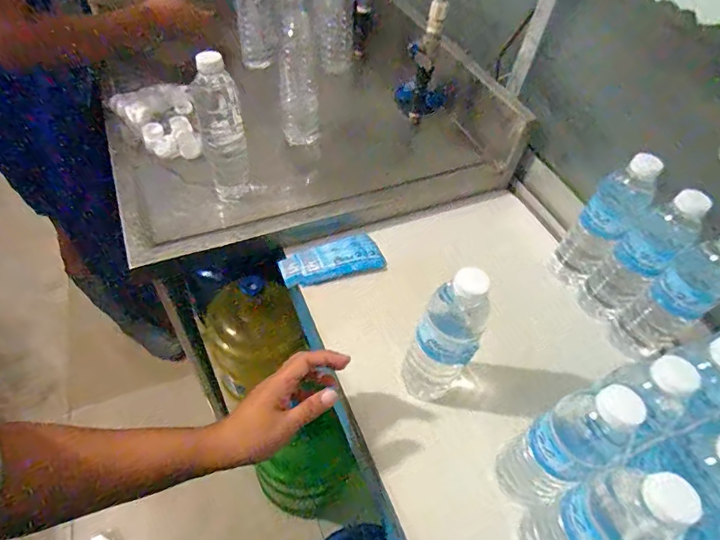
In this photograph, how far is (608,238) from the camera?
1.972 ft

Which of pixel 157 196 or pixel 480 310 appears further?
pixel 157 196

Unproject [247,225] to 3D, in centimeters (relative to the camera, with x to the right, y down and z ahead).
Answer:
(-16.4, -6.4, 63.9)

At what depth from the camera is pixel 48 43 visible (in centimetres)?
73.7

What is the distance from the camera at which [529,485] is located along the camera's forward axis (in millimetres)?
495

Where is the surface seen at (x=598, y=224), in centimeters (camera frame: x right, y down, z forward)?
(30.7, -6.0, 60.4)

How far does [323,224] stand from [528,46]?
16.12 inches

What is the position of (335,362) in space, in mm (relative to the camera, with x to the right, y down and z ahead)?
(-26, 92, 454)

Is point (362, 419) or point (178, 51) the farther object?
point (178, 51)

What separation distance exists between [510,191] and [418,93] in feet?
0.757

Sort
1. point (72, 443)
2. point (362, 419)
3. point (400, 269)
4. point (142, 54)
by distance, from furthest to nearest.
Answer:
point (142, 54) > point (400, 269) > point (362, 419) > point (72, 443)

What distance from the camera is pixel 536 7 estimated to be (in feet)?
2.189

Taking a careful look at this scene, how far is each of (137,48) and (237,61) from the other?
0.655 ft

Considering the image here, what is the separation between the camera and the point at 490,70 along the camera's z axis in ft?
2.495

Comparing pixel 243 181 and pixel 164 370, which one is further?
pixel 164 370

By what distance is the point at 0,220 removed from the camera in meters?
1.436

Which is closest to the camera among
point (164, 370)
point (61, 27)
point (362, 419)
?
point (362, 419)

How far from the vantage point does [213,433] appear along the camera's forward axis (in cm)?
40.8

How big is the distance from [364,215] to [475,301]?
0.319 metres

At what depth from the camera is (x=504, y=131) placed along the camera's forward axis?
73.2 cm

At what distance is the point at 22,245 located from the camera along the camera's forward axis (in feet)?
4.647

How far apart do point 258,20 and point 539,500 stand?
88.4 centimetres

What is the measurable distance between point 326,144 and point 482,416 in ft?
1.624
